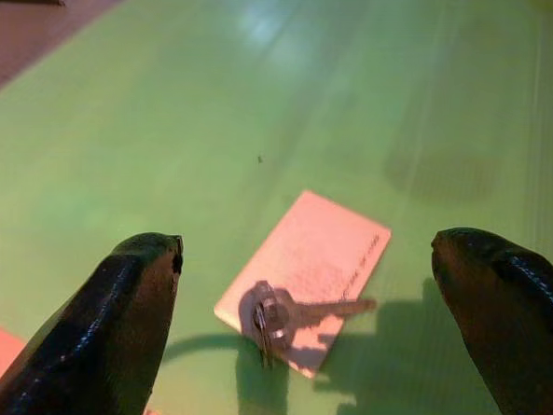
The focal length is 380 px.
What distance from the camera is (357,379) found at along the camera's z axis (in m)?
0.149

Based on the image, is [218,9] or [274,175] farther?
[218,9]

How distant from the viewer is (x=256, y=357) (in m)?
0.155

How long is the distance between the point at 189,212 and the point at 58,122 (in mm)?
121

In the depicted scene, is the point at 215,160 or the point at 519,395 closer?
the point at 519,395

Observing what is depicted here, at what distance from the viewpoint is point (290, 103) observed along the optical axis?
24.4 cm

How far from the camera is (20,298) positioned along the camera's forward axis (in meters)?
0.174

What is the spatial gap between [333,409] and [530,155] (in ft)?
0.572

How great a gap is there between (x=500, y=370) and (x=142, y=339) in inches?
2.79

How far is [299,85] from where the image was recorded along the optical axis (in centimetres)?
25.4

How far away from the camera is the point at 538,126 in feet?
0.728

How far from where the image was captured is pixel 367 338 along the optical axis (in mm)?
157

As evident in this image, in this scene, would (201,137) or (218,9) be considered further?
(218,9)

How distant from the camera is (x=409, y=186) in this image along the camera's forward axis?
0.202m

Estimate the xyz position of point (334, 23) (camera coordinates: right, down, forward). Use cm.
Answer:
(4.6, -14.5, 29.5)

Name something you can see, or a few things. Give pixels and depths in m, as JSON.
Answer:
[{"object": "key", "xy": [291, 313], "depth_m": 0.162}, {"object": "pink card", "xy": [310, 269], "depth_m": 0.173}]

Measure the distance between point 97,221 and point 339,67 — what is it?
18.5 centimetres

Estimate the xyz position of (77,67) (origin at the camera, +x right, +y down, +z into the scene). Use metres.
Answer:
(-0.148, -0.104, 0.282)
